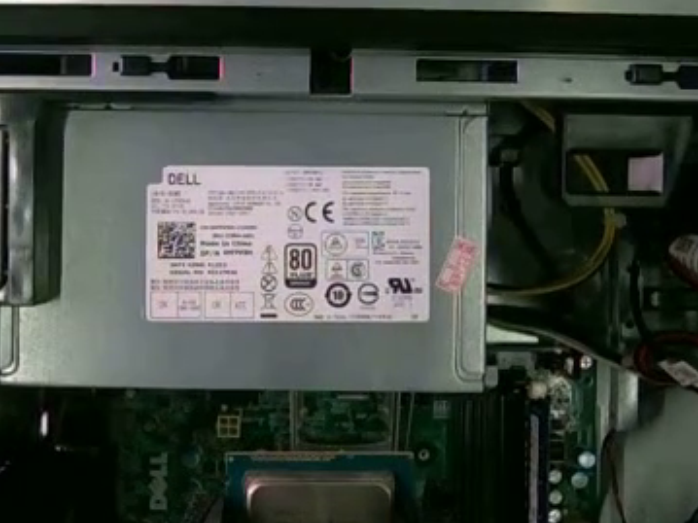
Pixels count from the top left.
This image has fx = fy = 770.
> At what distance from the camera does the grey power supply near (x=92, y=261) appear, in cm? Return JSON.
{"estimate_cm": 20.6}
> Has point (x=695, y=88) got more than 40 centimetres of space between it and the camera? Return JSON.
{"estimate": false}
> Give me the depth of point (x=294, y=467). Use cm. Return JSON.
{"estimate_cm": 15.7}
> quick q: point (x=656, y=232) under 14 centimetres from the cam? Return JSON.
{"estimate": false}
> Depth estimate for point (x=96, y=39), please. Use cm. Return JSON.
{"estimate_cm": 19.2}
